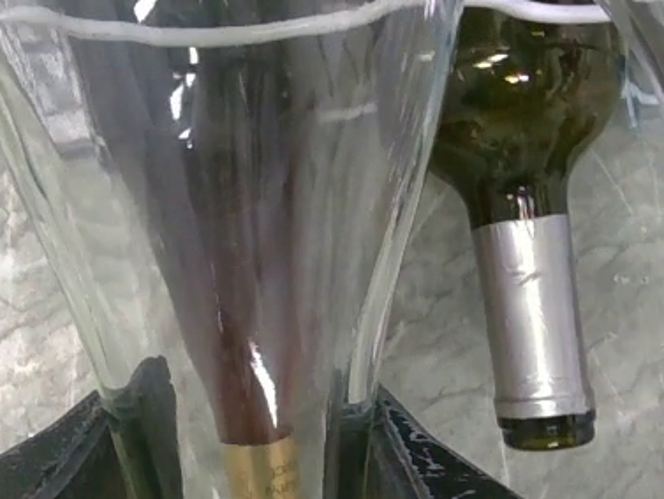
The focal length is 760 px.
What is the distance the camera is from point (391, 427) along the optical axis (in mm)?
109

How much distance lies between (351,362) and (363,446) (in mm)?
27

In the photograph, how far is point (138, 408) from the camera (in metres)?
0.121

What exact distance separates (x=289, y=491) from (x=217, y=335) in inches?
1.22

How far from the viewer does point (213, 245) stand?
0.411 feet

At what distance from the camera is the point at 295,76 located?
0.124 metres

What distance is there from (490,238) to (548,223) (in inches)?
0.67

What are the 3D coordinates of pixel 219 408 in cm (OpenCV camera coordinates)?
(-2.0, 2.8, 13.0)

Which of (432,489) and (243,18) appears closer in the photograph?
(432,489)

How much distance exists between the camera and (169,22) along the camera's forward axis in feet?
0.388

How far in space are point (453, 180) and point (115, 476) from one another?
158 millimetres

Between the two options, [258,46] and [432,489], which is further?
[258,46]

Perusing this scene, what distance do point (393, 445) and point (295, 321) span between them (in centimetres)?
3.6

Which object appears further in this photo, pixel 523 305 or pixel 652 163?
pixel 652 163

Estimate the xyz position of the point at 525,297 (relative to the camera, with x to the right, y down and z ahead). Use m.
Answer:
(0.056, 0.014, 0.226)

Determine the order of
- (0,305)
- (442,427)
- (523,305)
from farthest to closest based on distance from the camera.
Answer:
(442,427) > (0,305) > (523,305)

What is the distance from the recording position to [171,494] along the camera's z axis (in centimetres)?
12.4

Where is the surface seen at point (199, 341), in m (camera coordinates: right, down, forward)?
(-0.023, 0.016, 0.127)

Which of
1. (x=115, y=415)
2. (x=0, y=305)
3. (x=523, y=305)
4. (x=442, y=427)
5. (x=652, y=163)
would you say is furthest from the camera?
(x=652, y=163)

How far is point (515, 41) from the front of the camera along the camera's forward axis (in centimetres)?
22.0

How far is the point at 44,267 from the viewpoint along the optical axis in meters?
0.252

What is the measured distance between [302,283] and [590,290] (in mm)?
188

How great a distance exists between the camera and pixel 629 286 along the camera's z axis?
29.2 cm
